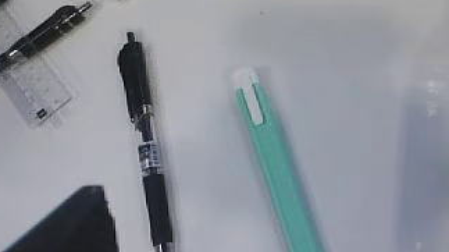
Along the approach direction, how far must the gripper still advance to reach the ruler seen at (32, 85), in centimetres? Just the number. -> 28.5
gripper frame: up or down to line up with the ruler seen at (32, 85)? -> down
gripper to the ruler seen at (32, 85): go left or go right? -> left
